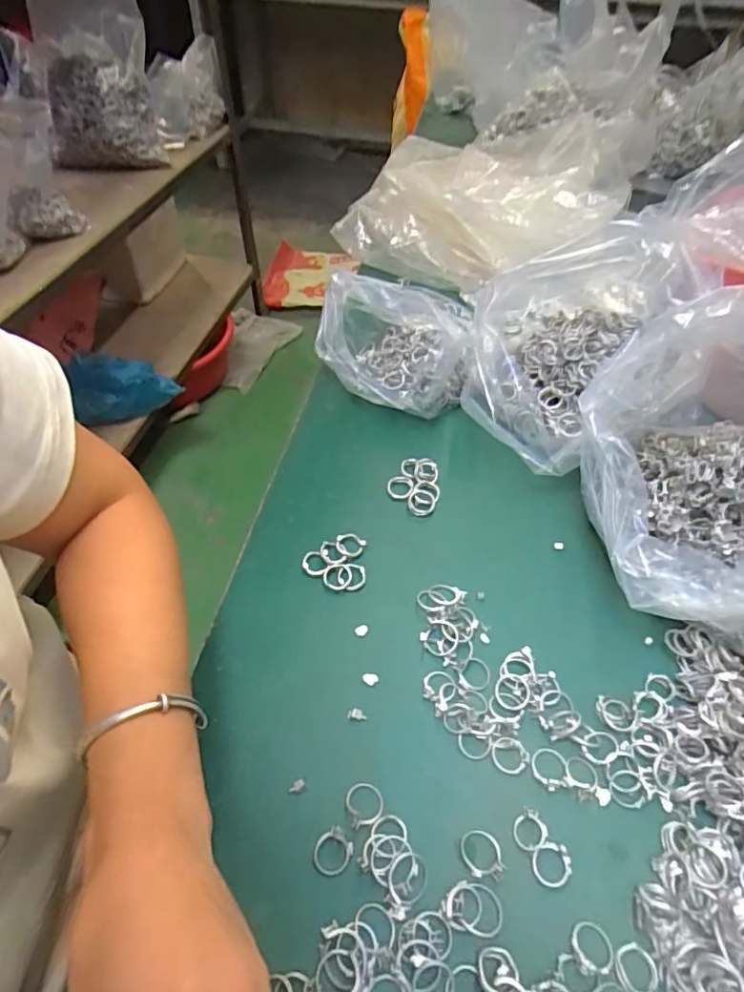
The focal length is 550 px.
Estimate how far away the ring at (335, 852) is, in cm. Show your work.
Edge pixels: (332, 826), (332, 878)
True size ≈ 2.7 cm
Apparent size = 878 - 826 = 52 px
Depth = focal length × true size / apparent size = 550 × 2.7 / 52 = 28.6 cm
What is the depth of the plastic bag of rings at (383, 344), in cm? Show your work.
Edge pixels: (318, 325), (467, 363)
True size ≈ 14.5 cm
Apparent size = √((467 - 318)² + (363 - 325)²) = 154 px
Depth = focal length × true size / apparent size = 550 × 14.5 / 154 = 51.8 cm
